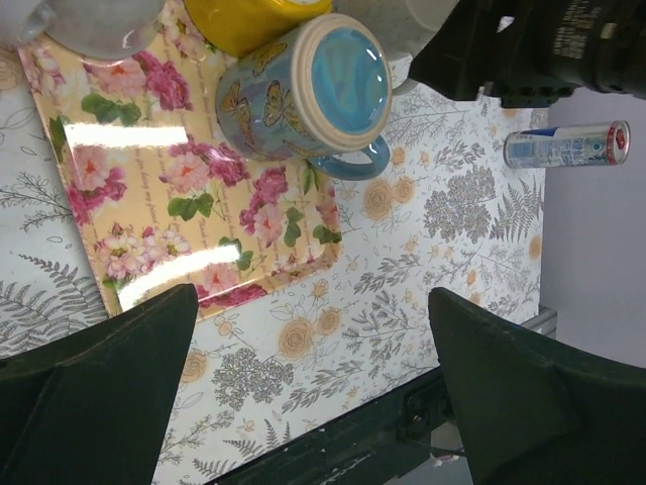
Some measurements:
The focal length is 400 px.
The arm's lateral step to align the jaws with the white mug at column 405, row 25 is 7.4 cm right.
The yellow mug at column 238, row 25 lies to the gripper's left.
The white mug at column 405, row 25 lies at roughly 32.1 cm from the camera.
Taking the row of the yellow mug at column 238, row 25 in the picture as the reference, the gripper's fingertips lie below it.
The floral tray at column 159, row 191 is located 19.9 cm from the end effector's fingertips.
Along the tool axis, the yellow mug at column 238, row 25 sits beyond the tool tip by 21.6 cm.
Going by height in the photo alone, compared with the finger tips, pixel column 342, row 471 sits lower.
